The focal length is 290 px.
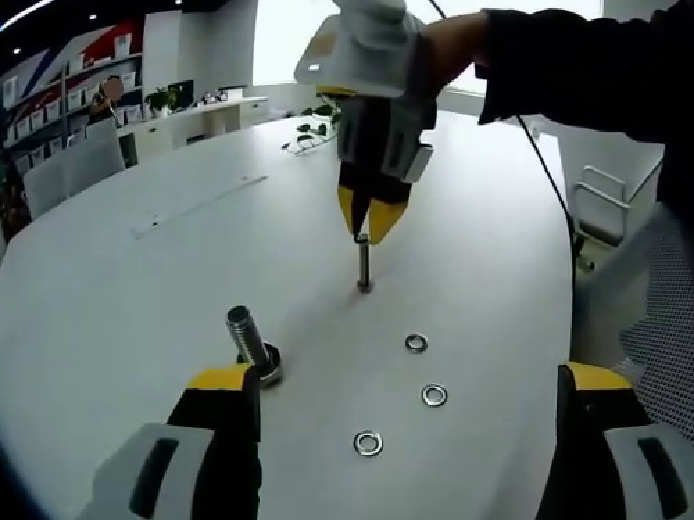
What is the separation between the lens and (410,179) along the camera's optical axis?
209mm

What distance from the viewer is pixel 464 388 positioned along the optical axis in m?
0.20

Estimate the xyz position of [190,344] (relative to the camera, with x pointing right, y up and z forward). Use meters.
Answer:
(-0.146, -0.078, 0.236)

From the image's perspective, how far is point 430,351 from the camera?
231 millimetres

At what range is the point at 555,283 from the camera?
0.949 ft

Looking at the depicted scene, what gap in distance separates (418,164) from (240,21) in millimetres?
4733

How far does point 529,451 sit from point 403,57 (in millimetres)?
274

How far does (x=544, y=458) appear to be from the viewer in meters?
0.14

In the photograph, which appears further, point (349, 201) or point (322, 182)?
point (322, 182)

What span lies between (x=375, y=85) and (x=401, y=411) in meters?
0.21

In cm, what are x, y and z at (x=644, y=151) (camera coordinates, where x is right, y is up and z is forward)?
(185.8, 67.7, 103.0)

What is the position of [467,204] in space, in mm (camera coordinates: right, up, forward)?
(206, 96, 469)

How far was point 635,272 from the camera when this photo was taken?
0.18 m

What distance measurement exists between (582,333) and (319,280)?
0.29 meters

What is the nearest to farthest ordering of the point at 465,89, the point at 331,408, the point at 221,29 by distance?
the point at 331,408 < the point at 465,89 < the point at 221,29

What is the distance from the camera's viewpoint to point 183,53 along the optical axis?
11.270ft

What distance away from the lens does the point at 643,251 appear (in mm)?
179

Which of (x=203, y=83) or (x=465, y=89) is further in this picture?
(x=203, y=83)

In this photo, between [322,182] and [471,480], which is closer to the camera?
[471,480]

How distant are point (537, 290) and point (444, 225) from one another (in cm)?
17.1

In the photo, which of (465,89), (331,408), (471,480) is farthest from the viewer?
(465,89)

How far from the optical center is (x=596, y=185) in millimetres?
1159

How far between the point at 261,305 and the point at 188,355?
9.0 centimetres
